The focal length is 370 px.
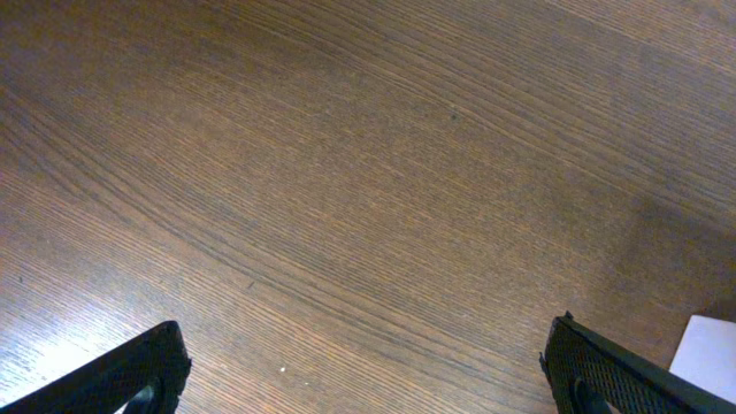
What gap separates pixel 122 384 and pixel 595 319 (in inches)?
10.31

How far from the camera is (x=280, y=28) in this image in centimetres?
27.4

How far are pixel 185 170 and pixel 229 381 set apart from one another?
147mm

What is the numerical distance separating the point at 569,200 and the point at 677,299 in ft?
0.30

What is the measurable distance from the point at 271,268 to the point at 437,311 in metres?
0.11

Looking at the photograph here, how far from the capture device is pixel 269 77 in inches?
10.62

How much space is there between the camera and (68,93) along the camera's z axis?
274 millimetres

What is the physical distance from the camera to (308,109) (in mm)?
266

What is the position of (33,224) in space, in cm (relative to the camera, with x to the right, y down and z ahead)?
(-23.9, 1.2, 26.3)

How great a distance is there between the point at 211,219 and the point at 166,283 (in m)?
0.05

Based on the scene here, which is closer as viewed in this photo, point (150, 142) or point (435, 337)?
point (435, 337)

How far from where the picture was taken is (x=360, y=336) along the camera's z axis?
0.25m

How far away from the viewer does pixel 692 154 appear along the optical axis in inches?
9.93

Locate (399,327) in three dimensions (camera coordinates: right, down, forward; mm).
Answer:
(20, 79, 246)

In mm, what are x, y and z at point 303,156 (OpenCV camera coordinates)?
(-46, -36, 262)

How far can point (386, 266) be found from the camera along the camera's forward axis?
0.822 ft

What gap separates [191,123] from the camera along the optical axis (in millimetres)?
268

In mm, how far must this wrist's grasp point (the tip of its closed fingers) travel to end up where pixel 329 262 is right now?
159

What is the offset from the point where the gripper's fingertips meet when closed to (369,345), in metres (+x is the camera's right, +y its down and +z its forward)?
(0.001, 0.057, 0.150)

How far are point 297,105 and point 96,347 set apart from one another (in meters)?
0.22

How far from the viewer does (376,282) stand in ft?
0.82

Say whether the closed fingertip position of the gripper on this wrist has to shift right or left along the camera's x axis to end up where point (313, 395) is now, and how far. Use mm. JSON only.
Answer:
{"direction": "left", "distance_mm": 35}

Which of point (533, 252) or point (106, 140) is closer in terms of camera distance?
point (533, 252)

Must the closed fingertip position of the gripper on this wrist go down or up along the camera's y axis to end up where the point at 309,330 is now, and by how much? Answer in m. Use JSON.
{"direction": "down", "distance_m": 0.048}
